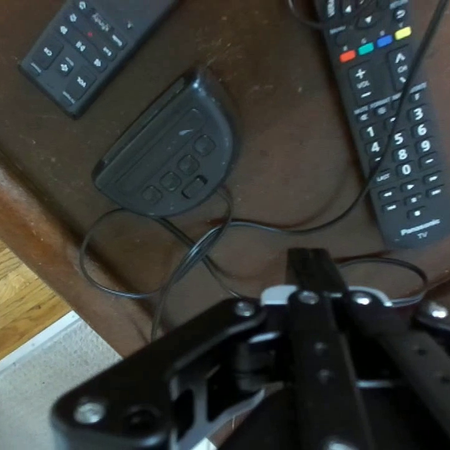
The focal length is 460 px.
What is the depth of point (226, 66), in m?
0.29
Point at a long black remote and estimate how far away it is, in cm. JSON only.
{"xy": [370, 42], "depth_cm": 26.0}
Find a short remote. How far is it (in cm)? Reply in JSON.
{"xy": [98, 30], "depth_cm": 26.5}
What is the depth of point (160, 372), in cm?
9.5
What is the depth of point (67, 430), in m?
0.08
